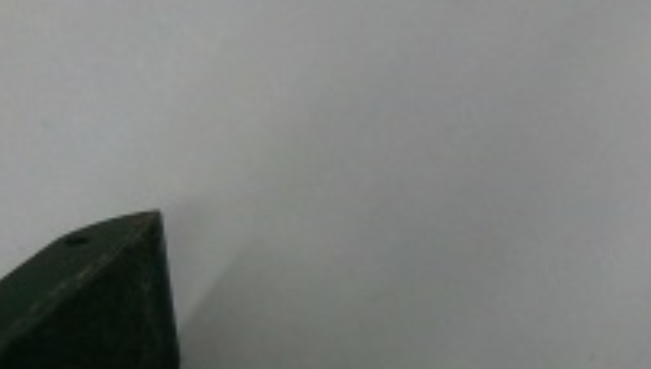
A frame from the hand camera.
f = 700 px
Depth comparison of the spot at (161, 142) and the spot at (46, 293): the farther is the spot at (161, 142).
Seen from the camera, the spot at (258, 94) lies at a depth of 11.5 centimetres.
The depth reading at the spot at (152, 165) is 11.3 centimetres.
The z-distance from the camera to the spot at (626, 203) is 9.8 centimetres.
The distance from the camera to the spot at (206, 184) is 11.1 centimetres.
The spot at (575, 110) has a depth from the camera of 10.5 centimetres.
